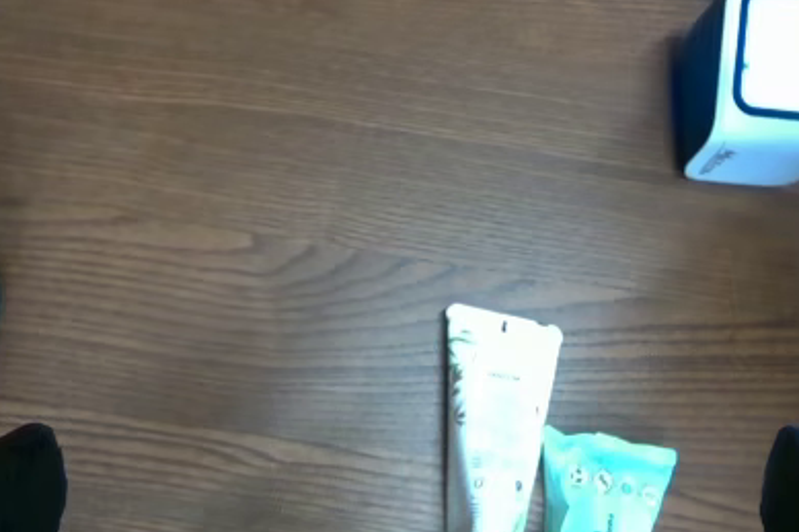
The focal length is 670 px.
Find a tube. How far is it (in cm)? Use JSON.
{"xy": [609, 473], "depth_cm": 38.7}
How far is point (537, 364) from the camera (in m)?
0.420
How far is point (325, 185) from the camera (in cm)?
45.0
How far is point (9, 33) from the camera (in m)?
0.460
